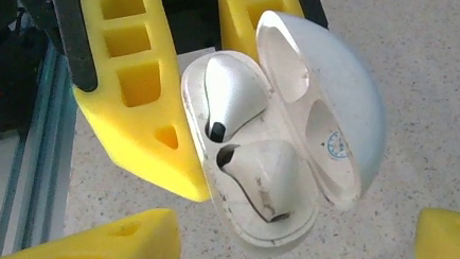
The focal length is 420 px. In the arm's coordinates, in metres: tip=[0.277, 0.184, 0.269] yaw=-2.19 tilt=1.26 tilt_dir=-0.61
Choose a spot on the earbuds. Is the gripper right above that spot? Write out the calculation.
Earbuds: pixel (230, 86)
Going straight down, the gripper lands at: (296, 229)
Offset right in the image ≈ -0.013 m
Offset up in the image ≈ 0.020 m
Image right, in the arm's axes = (cos(yaw), sin(yaw)) = (cos(-2.19), sin(-2.19)) = (-0.580, -0.814)
Image up, in the arm's axes = (-sin(yaw), cos(yaw)) = (0.814, -0.580)
Move = offset right × image right + offset up × image up = -0.013 × (-0.580, -0.814) + 0.020 × (0.814, -0.580) = (0.024, -0.001) m
Target = tip + move = (0.277, 0.184) + (0.024, -0.001) = (0.301, 0.183) m
Distance to move = √(0.024² + (-0.001)²) = 0.024 m
Lined up (within 0.02 m)? 0.024 ≥ 0.02, so no
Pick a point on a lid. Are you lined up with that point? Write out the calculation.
Lid: pixel (336, 102)
Going straight down, the gripper lands at: (296, 229)
Offset right in the image ≈ 0.009 m
Offset up in the image ≈ 0.013 m
Image right, in the arm's axes = (cos(yaw), sin(yaw)) = (cos(-2.19), sin(-2.19)) = (-0.580, -0.814)
Image up, in the arm's axes = (-sin(yaw), cos(yaw)) = (0.814, -0.580)
Move = offset right × image right + offset up × image up = 0.009 × (-0.580, -0.814) + 0.013 × (0.814, -0.580) = (0.005, -0.015) m
Target = tip + move = (0.277, 0.184) + (0.005, -0.015) = (0.282, 0.169) m
Distance to move = √(0.005² + (-0.015)²) = 0.016 m
Lined up (within 0.02 m)? 0.016 < 0.02, so yes
